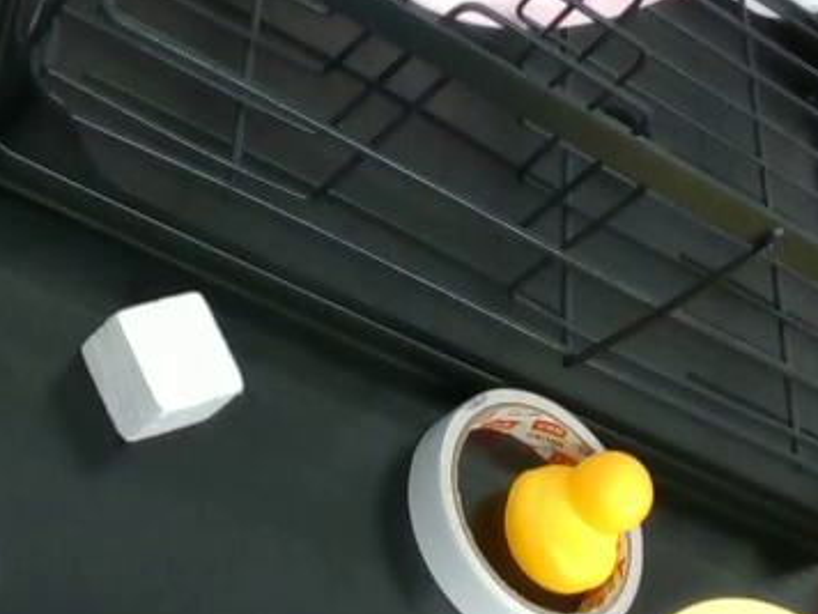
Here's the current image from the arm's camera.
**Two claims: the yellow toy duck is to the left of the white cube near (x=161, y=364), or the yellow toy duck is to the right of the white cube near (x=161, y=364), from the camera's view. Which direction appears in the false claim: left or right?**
left

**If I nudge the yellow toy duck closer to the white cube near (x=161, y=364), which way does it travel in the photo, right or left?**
left

